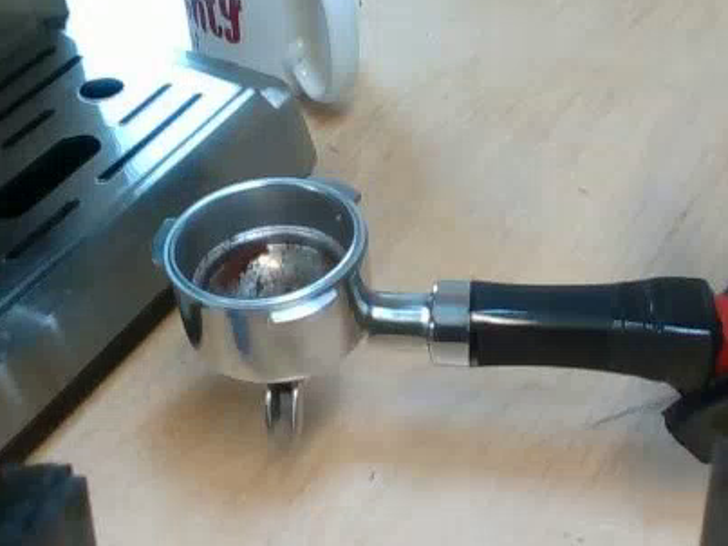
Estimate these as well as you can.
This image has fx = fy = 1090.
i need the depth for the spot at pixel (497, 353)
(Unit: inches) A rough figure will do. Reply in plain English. Estimated at 13 in.
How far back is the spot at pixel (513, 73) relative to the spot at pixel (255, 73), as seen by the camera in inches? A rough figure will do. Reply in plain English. It's 4 in deeper.
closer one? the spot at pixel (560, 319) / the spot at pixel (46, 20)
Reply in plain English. The spot at pixel (560, 319) is closest.
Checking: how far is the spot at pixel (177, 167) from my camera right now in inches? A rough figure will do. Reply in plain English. Close to 16 in.
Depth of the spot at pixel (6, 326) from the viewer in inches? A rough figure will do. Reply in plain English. Close to 14 in.
